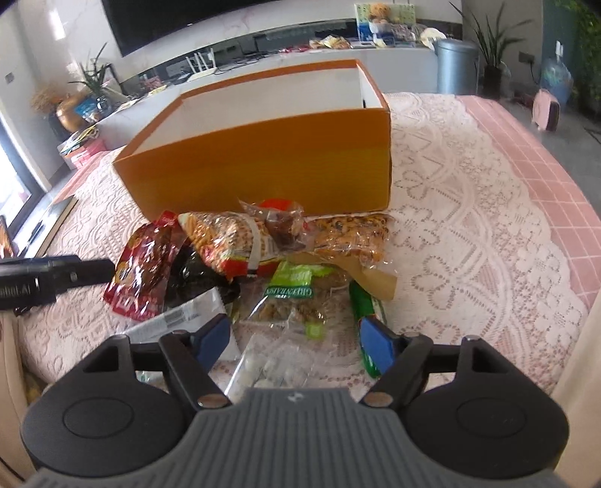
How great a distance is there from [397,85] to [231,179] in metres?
1.62

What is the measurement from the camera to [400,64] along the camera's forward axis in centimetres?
129.2

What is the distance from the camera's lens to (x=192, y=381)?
6.3 centimetres

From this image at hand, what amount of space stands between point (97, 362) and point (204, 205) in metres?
0.25

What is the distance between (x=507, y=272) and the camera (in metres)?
0.21

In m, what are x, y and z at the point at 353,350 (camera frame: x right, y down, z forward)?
(0.042, 0.074, 0.204)

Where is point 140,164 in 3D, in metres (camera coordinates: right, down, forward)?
(-0.167, -0.094, 0.253)

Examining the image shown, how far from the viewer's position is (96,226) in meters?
0.40

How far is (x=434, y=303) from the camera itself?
213 mm

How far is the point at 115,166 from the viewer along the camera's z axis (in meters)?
0.26

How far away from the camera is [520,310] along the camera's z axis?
0.19m

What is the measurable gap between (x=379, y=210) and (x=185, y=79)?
6.036 ft

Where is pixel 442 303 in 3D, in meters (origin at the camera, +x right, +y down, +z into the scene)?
(0.121, 0.042, 0.211)

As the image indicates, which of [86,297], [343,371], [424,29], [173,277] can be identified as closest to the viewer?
[343,371]

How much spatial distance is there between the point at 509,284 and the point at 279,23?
1.90 m

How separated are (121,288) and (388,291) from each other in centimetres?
26.0

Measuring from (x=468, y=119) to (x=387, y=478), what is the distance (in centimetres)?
53.8

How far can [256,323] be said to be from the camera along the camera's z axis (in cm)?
20.1

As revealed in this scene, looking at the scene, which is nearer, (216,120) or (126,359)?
(126,359)

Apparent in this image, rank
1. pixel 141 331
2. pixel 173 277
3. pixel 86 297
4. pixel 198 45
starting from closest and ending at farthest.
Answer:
1. pixel 141 331
2. pixel 173 277
3. pixel 86 297
4. pixel 198 45

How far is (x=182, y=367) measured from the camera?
0.07 metres

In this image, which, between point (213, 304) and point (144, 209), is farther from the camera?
point (144, 209)
